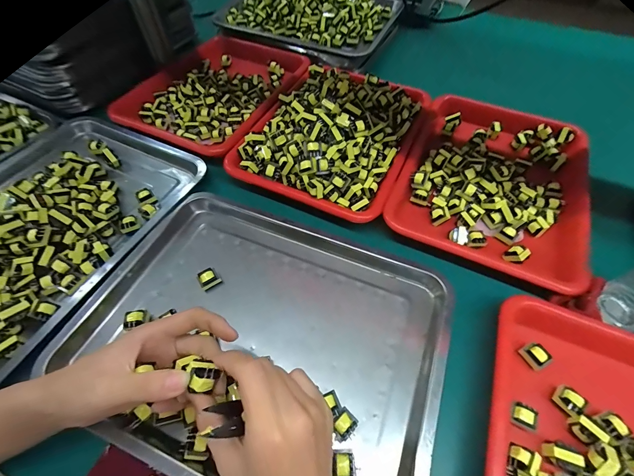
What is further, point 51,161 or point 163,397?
point 51,161

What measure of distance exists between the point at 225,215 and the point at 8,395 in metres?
0.28

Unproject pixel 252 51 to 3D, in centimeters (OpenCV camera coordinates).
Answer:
(-14.9, -43.3, 69.1)

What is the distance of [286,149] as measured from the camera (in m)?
0.43

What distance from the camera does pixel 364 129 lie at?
0.43 metres

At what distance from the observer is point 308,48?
60.8cm

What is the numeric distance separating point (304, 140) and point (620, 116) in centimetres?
95.5

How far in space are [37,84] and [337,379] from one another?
2.214 feet

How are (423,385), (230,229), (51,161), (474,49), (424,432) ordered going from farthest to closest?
(474,49) > (51,161) > (230,229) > (423,385) > (424,432)

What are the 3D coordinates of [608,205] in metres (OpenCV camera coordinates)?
(0.474, -0.053, 0.484)

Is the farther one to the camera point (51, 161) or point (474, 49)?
point (474, 49)

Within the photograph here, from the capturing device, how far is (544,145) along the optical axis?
0.49 metres

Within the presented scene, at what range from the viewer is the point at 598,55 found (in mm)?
773

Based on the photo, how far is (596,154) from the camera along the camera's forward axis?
2.869 feet

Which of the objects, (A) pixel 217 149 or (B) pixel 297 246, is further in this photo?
(A) pixel 217 149

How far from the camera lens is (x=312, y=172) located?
1.375 ft

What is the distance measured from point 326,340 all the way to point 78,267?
31.7 cm

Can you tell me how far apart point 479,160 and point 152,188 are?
50.0 cm

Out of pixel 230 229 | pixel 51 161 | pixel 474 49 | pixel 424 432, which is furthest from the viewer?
pixel 474 49

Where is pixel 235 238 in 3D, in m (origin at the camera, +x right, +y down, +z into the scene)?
(-0.114, 0.000, 0.416)

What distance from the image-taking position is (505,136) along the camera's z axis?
1.725 ft

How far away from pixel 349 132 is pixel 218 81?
13.46 inches

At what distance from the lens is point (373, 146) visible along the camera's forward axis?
0.45 metres
